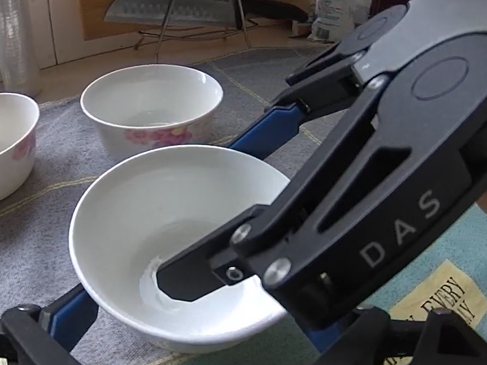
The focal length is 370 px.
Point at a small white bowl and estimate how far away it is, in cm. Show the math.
Position in the image: (142, 108)
Edge pixels: (93, 120), (222, 93)
Size in the image = √((222 - 93)² + (120 - 93)²) = 132 px
True size ≈ 10.5 cm
Depth = focal length · true size / size in the image = 370 · 10.5 / 132 = 29.4 cm
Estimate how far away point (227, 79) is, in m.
0.417
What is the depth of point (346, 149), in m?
0.093
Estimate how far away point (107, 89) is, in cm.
29.8
